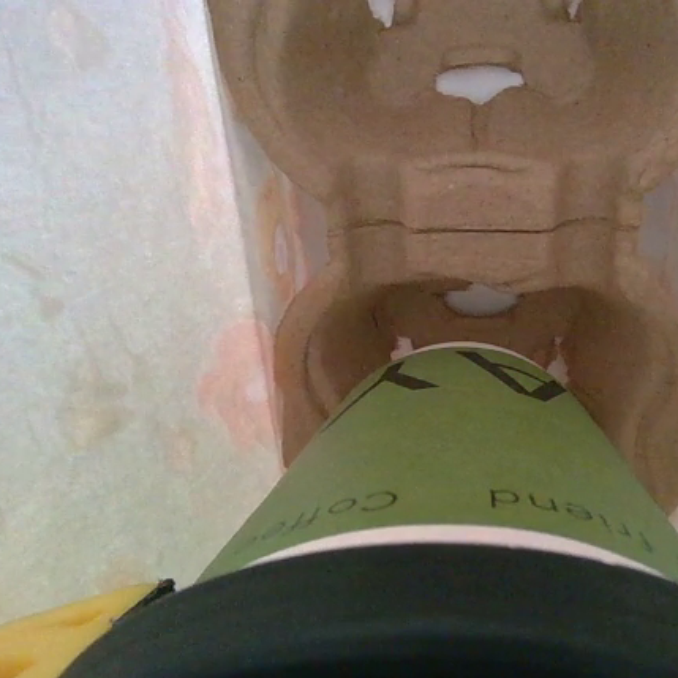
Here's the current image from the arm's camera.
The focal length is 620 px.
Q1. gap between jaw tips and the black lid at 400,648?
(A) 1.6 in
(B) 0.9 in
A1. (A) 1.6 in

